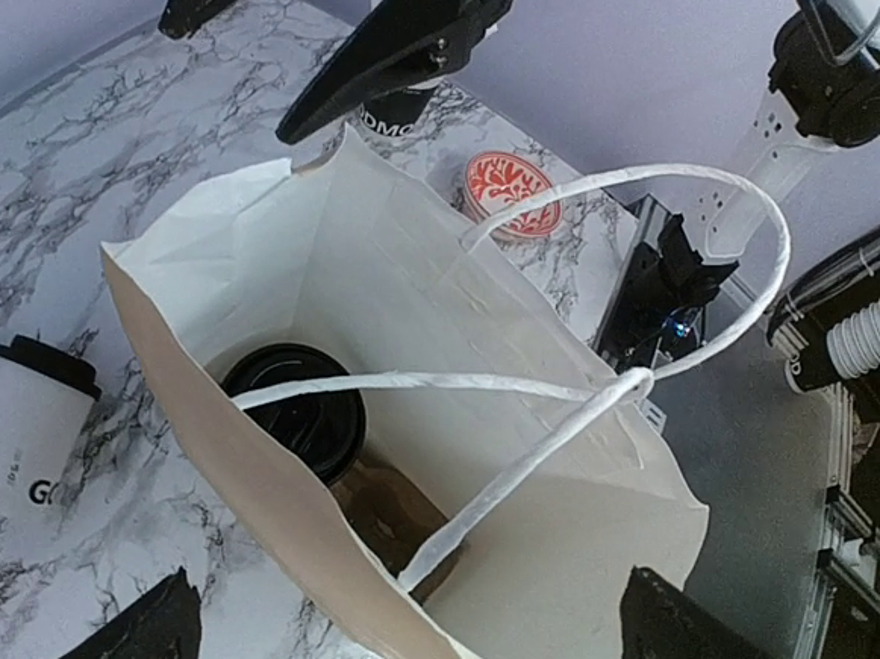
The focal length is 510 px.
The picture puts the cup located at (43, 391) at a depth of 303 millimetres.
The arm's lateral step to align the jaws with the paper bag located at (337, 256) is 35 millimetres to the left.
The Euclidean distance from the gripper fingertips to the black lid located at (29, 353) is 351 millimetres.
Measured sideways from the fingers, the position of the cup located at (43, 391) is 261 millimetres to the left.
The remaining forward travel before the fingers are even with the paper bag is 182 millimetres.
